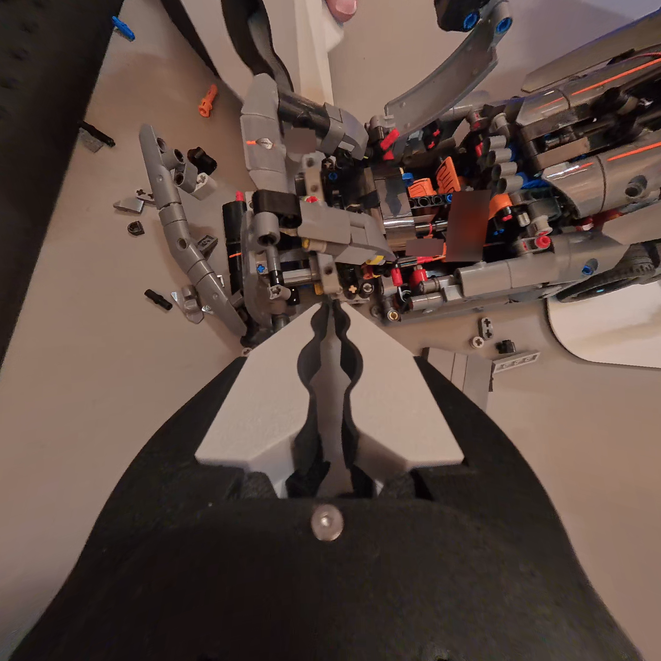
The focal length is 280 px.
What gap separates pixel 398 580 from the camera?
4.3 centimetres

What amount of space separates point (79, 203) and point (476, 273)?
0.796ft

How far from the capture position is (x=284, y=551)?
1.80 inches

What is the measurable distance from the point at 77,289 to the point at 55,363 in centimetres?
4.4

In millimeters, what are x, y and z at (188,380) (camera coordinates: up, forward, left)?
(-29, 160, 82)

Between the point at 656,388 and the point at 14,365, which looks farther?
the point at 656,388

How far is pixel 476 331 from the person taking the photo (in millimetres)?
183

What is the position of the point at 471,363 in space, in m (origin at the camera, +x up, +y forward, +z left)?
(-0.020, 0.168, -0.085)

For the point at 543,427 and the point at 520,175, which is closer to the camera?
the point at 520,175

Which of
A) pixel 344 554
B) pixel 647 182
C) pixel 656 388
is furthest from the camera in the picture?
pixel 656 388

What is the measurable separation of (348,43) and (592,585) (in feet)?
1.32

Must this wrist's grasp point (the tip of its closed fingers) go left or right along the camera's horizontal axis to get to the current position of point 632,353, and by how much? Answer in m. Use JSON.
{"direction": "right", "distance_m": 0.204}

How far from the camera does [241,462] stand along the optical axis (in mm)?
63

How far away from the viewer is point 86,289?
0.539 feet

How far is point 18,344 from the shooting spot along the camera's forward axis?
0.15 m

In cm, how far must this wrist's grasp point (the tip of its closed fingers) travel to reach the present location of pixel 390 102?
12.3

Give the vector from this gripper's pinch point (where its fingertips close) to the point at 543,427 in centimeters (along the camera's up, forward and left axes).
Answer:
(-7.6, 2.1, -13.3)

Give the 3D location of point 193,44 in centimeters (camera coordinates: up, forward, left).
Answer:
(15.6, 15.2, 7.5)

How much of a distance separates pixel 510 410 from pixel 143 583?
0.19 metres

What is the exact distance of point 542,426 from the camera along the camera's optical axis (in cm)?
17.4

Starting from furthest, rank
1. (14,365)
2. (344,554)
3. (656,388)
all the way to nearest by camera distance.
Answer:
1. (656,388)
2. (14,365)
3. (344,554)

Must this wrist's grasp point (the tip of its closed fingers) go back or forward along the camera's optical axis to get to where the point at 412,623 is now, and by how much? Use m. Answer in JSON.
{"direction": "back", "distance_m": 0.113}

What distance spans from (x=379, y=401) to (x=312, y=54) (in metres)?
0.16

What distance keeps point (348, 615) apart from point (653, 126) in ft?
0.71

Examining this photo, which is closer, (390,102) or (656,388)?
(390,102)

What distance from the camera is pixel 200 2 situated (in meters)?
0.14

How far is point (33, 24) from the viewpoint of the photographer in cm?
17.3
